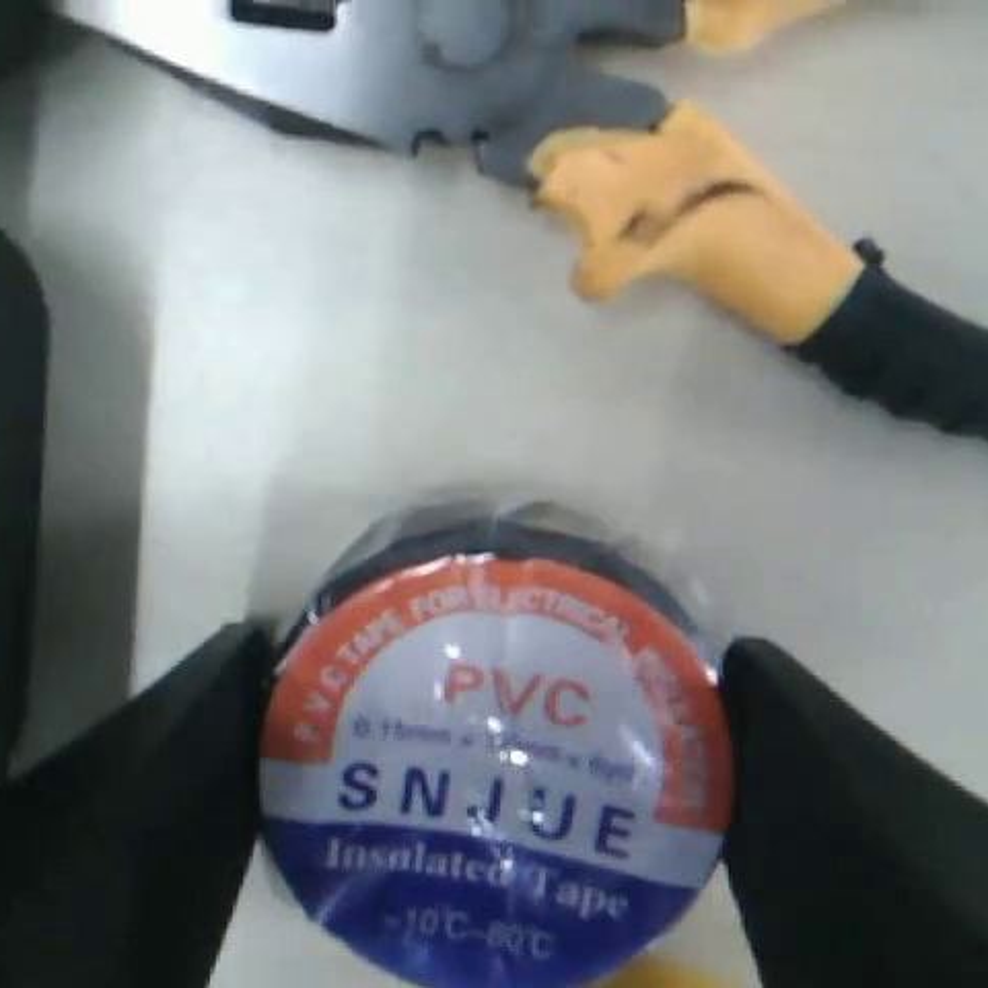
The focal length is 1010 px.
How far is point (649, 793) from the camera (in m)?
0.105
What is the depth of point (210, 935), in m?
0.100
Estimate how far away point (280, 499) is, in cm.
12.1
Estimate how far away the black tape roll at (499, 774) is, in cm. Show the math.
Actual size: about 4.8 cm
Edges: (262, 745), (729, 745)
Size in pixels = 729 - 262 = 467 px
Depth = focal length * actual size / size in pixels = 1010 * 4.8 / 467 = 10.4 cm
